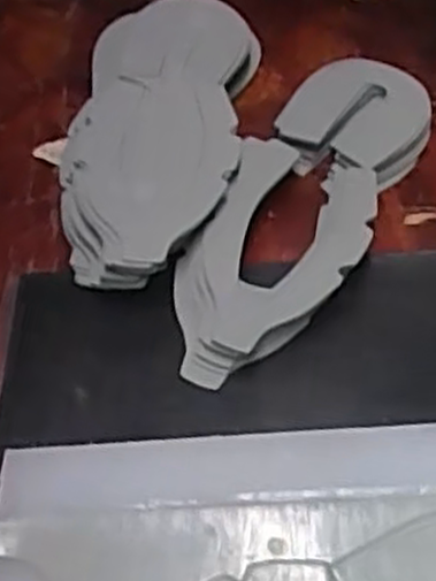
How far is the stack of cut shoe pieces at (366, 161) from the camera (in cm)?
50.8
